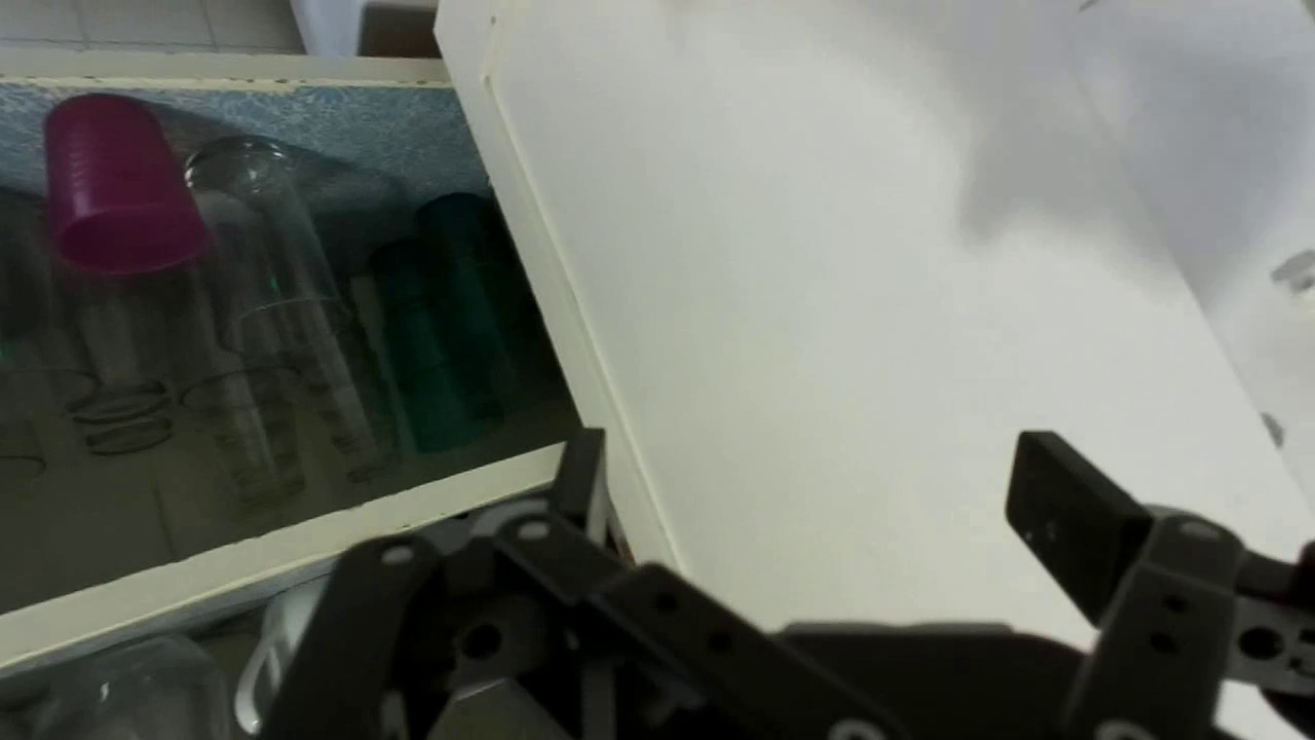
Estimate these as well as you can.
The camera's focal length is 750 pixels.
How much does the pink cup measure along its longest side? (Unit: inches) ~4.1 inches
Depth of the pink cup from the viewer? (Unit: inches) ~16.5 inches
